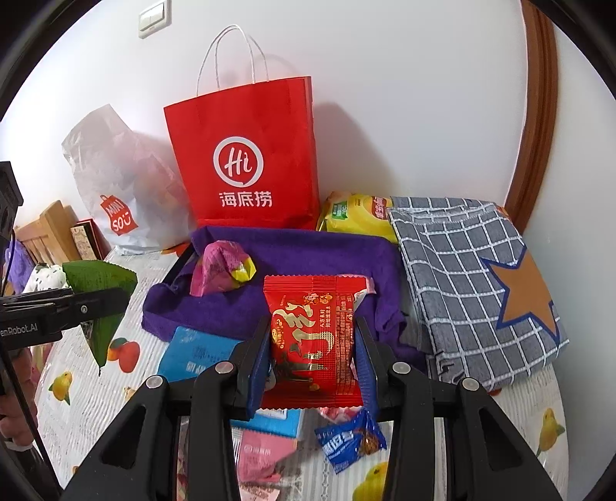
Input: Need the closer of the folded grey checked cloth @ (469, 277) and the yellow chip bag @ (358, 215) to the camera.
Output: The folded grey checked cloth.
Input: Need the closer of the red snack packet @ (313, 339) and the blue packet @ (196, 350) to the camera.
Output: The red snack packet.
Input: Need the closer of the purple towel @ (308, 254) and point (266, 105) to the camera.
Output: Point (266, 105).
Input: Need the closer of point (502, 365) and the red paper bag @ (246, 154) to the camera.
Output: Point (502, 365).
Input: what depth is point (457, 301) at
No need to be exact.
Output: 27 centimetres.
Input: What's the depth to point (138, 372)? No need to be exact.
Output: 23 centimetres.
